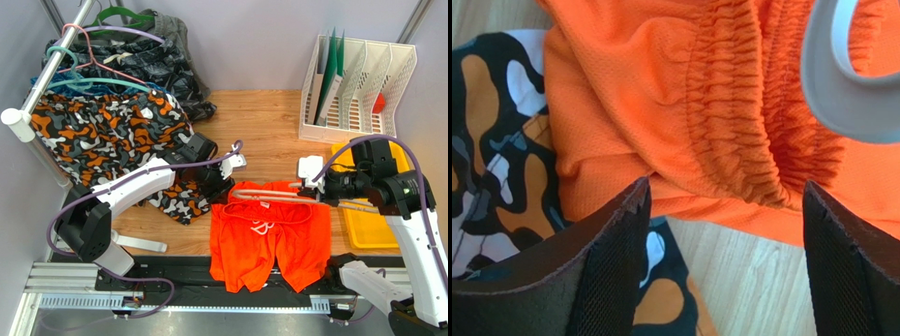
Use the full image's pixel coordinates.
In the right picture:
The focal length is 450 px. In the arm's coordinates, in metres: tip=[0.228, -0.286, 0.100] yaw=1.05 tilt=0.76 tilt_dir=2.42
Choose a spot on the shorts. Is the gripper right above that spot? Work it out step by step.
Shorts: at (676, 19)
Where the gripper would land: (711, 168)
Offset right in the image ~ -0.013 m
Offset up in the image ~ 0.062 m
Image right, in the arm's axes = (cos(yaw), sin(yaw)) = (cos(1.05), sin(1.05)) = (0.498, 0.867)
Image up, in the arm's axes = (-sin(yaw), cos(yaw)) = (-0.867, 0.498)
Move = offset right * image right + offset up * image up = -0.013 * (0.498, 0.867) + 0.062 * (-0.867, 0.498) = (-0.060, 0.020) m
Target = tip + move = (0.228, -0.286) + (-0.060, 0.020) = (0.168, -0.266) m
Length of the move = sqrt((-0.060)**2 + 0.020**2) = 0.063 m
Lined up (within 0.02 m)? 0.063 >= 0.02, so no
